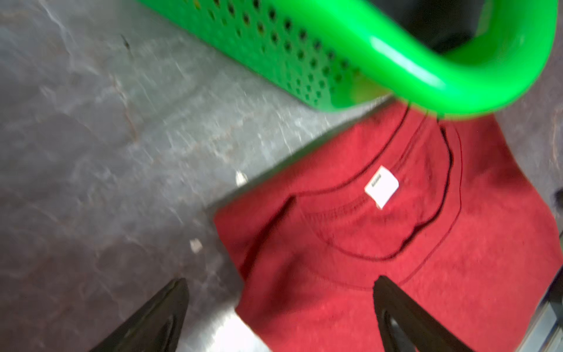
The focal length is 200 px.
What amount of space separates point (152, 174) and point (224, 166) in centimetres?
4.3

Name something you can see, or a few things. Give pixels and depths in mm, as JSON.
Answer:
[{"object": "cloth", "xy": [396, 244], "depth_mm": 152}]

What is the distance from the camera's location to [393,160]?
16.0cm

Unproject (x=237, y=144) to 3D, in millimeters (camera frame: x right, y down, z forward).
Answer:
(-30, -20, 140)

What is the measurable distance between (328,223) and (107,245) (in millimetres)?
137

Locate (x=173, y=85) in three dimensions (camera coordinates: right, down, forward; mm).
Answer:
(-71, -56, 133)

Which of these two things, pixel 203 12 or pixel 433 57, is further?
pixel 203 12

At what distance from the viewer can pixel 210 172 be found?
0.133 meters

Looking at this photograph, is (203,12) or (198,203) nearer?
(203,12)

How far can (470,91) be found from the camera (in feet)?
0.218

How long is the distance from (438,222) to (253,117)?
0.170m

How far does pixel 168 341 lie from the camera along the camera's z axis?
0.081 meters

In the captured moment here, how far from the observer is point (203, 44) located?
0.465 ft

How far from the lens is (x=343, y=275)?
13.8 centimetres

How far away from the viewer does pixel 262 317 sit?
0.395 ft

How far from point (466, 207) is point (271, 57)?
20.3 centimetres

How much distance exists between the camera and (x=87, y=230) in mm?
111

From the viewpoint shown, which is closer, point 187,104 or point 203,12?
point 203,12
